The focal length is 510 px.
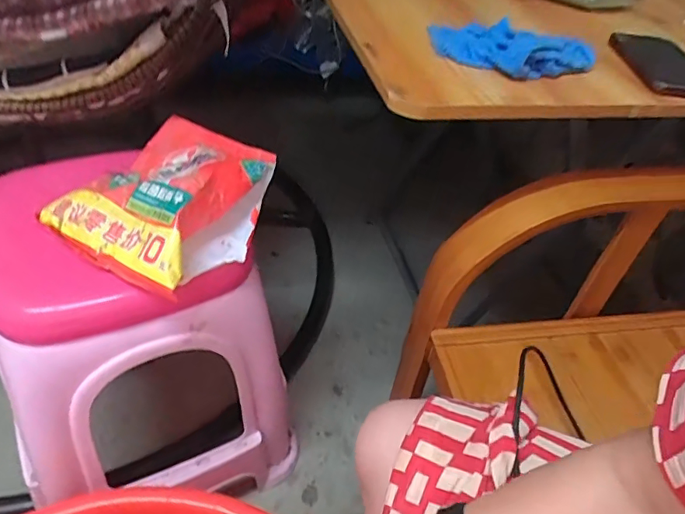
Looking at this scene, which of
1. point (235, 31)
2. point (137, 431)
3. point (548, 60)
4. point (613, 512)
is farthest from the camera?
point (235, 31)

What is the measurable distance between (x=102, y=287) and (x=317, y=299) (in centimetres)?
75.7

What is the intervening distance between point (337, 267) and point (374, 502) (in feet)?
2.749

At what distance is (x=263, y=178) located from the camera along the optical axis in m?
0.614

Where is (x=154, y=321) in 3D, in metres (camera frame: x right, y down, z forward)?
(-0.206, 0.071, 0.558)

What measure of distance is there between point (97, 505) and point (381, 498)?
1.188 feet

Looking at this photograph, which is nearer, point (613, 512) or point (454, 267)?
point (613, 512)

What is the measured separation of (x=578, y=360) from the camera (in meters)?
0.672

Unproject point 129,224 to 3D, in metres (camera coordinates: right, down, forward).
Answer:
(-0.227, -0.034, 0.542)

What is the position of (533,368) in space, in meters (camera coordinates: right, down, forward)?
(0.236, 0.137, 0.628)

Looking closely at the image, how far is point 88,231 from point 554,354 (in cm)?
58.3

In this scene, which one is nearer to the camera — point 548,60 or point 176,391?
point 548,60

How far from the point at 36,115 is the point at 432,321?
1.883 feet

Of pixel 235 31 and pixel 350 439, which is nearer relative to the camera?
pixel 350 439

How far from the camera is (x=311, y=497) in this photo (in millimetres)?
833

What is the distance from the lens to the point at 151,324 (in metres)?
0.558

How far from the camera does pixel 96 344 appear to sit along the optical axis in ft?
1.772

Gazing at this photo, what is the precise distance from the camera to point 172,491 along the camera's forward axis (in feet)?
2.048

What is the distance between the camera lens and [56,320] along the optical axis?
51.8cm

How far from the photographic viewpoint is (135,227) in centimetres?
53.4

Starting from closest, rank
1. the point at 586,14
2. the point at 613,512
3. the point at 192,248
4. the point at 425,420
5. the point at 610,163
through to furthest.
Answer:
the point at 613,512 → the point at 425,420 → the point at 192,248 → the point at 586,14 → the point at 610,163

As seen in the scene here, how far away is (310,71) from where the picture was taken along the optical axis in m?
1.566

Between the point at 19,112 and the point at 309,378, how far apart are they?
644mm
